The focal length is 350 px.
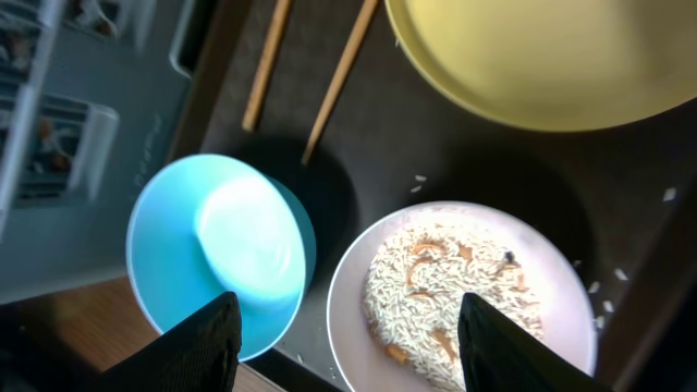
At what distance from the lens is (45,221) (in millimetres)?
195

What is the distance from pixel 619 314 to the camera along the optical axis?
184 millimetres

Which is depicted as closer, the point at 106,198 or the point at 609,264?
the point at 609,264

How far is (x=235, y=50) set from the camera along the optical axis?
24.0 centimetres

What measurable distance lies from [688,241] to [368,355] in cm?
17.4

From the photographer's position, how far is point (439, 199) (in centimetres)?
20.8

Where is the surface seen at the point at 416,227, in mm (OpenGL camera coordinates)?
(41, -19, -203)

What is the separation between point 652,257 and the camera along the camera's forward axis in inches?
7.03

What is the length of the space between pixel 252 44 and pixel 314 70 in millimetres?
49

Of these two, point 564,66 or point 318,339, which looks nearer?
point 564,66

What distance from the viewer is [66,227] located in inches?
8.17

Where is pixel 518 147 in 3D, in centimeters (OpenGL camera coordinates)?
(9.6, 2.6, -19.4)

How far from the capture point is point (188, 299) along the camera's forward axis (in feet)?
0.775

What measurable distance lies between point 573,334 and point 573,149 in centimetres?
9.4

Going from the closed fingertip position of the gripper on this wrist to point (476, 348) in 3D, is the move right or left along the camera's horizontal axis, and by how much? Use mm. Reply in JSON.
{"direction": "right", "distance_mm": 31}

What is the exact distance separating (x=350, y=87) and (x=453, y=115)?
0.214 ft

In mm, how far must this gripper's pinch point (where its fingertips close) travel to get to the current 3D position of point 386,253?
116

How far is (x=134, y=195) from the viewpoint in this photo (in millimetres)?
241

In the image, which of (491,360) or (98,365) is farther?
(98,365)

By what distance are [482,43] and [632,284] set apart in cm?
15.1

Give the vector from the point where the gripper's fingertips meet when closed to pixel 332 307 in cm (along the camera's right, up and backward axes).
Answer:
(-0.6, -2.5, -9.1)

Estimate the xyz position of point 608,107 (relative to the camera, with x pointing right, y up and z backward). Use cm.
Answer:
(13.3, 4.4, -17.7)

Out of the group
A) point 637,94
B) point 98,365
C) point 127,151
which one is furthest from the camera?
point 98,365

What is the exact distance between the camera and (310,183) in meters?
0.230

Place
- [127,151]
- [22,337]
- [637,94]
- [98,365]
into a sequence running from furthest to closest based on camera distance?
[22,337] → [98,365] → [127,151] → [637,94]

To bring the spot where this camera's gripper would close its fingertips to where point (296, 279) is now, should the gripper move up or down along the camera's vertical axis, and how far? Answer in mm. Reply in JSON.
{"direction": "down", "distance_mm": 20}

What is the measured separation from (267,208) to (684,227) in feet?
0.753
